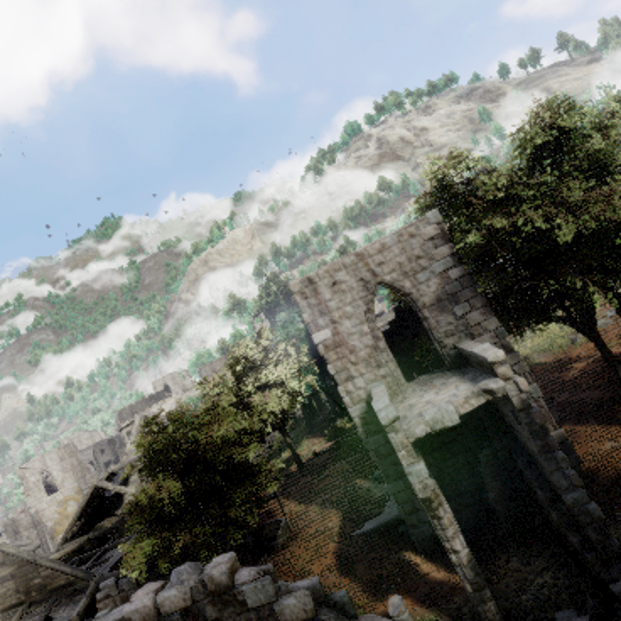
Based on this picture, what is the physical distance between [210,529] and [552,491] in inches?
419

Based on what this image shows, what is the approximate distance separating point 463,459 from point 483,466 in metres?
1.18

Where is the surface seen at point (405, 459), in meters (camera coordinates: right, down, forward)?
(2.26, 3.72, 14.50)

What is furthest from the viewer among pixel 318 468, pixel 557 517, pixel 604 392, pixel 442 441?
pixel 318 468

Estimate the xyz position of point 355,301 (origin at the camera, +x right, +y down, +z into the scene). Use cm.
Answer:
(149, -39, 2046)

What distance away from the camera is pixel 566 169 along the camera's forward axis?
20017 millimetres

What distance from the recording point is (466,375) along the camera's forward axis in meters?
18.0

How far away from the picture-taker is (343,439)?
32.7 meters

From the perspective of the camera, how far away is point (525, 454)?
57.1 ft

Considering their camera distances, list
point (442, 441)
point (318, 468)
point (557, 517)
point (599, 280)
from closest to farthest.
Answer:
point (557, 517) → point (599, 280) → point (442, 441) → point (318, 468)

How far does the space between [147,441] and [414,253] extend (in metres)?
11.7

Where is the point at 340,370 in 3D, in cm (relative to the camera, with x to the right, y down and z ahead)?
(92, 215, 2048)

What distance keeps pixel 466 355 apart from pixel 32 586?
74.3 feet

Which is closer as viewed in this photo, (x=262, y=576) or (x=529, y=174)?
(x=262, y=576)

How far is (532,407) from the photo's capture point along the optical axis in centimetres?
1531

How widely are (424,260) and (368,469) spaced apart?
42.5ft

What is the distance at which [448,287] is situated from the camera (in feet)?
66.2

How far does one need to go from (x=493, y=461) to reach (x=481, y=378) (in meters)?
3.93

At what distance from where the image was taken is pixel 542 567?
17334mm

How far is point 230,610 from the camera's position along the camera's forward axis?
9.83 m

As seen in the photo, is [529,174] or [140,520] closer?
[140,520]

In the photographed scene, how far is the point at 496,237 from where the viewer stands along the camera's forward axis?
19992mm

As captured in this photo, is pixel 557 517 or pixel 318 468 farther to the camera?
pixel 318 468
